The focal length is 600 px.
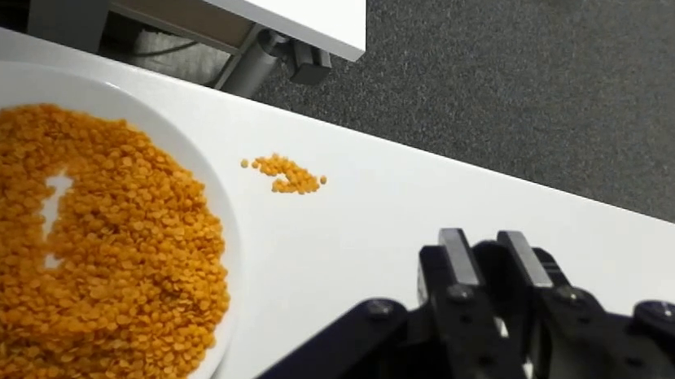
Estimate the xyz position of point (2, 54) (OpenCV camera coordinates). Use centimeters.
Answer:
(-16.4, -6.6, 30.5)

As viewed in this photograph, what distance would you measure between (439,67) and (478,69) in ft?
0.505

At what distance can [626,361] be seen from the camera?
3.75 inches

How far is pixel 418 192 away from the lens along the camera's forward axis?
409mm

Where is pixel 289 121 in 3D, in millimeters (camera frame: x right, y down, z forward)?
(-30, -43, 378)

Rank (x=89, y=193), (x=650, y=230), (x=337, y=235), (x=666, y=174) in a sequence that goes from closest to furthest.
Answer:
(x=89, y=193), (x=337, y=235), (x=650, y=230), (x=666, y=174)

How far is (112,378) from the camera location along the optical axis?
25.0cm

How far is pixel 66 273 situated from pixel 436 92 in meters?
1.394

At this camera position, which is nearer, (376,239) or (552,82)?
(376,239)

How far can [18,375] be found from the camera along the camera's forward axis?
23.9cm

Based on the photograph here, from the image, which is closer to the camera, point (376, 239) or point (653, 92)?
point (376, 239)

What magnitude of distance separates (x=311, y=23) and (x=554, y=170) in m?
1.236

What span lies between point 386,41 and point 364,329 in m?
1.497

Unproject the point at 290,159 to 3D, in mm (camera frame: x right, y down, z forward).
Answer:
(-28, -18, 365)

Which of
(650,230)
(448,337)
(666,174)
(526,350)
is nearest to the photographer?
(448,337)

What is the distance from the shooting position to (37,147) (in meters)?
0.275

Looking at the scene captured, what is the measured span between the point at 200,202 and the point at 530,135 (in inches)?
60.88

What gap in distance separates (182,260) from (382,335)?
0.184 meters

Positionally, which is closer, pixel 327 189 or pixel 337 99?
pixel 327 189

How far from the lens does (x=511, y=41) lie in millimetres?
1824

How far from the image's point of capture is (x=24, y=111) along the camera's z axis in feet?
0.919

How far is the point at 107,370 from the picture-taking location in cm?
25.1

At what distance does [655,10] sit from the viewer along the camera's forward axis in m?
2.454
